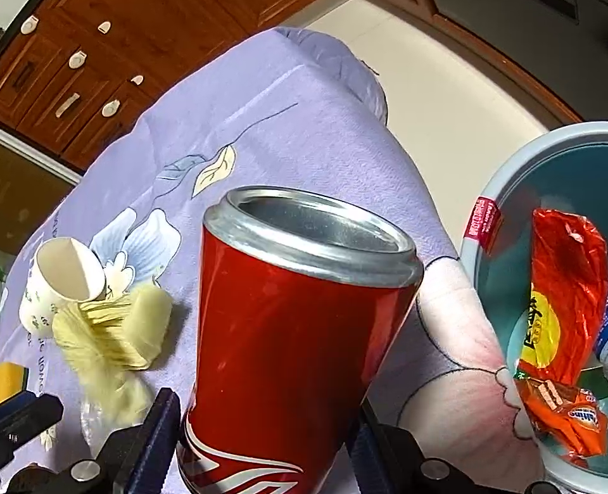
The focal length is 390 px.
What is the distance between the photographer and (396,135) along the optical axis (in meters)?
0.873

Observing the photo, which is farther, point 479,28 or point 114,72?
point 114,72

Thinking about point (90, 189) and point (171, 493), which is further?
point (90, 189)

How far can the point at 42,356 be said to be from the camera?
0.339 meters

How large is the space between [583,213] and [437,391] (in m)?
0.235

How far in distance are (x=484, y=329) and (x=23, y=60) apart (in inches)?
56.29

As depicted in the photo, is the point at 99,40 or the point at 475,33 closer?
the point at 475,33

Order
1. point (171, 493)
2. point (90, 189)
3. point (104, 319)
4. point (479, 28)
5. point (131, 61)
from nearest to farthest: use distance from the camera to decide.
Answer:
point (171, 493) < point (104, 319) < point (90, 189) < point (479, 28) < point (131, 61)

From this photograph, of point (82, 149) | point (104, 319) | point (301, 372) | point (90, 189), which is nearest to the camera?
point (301, 372)

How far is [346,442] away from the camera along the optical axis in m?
0.103

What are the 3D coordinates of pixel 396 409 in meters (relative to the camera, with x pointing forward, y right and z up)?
(0.153, 0.041, -0.068)

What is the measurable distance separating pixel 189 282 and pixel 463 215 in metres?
0.602

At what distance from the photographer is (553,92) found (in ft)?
1.872

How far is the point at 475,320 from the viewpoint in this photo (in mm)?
156

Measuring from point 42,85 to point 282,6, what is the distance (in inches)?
34.05

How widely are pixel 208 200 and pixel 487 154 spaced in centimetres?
65.5

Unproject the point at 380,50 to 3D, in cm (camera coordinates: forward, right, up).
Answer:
(102.5, 23.5, 57.9)

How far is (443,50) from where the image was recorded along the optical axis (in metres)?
0.904

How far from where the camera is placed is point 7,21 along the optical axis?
1.129 meters

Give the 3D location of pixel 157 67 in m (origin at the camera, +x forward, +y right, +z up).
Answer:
(1.183, -0.483, 0.640)

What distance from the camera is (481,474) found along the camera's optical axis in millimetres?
123

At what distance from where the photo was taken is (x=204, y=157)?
31.1cm

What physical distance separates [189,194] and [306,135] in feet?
0.345
